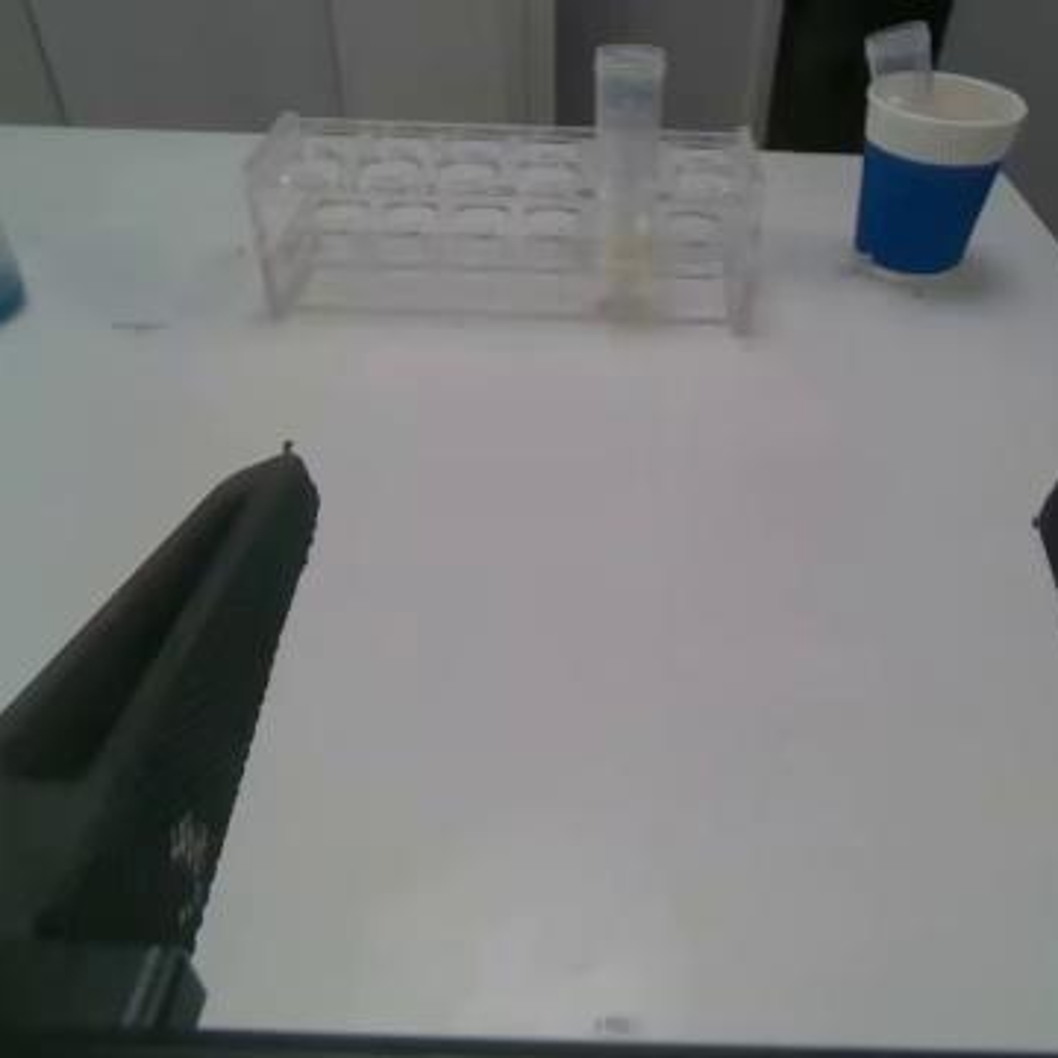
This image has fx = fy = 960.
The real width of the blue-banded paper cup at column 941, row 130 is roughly 6.4 cm.
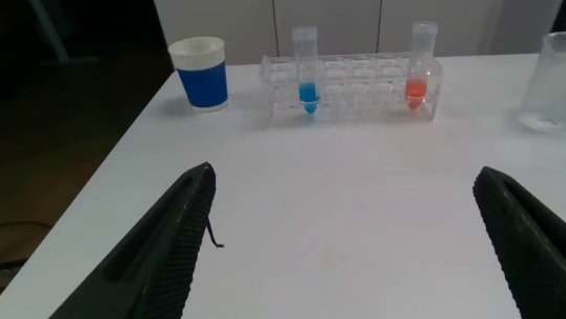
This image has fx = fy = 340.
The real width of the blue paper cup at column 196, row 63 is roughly 6.4 cm.
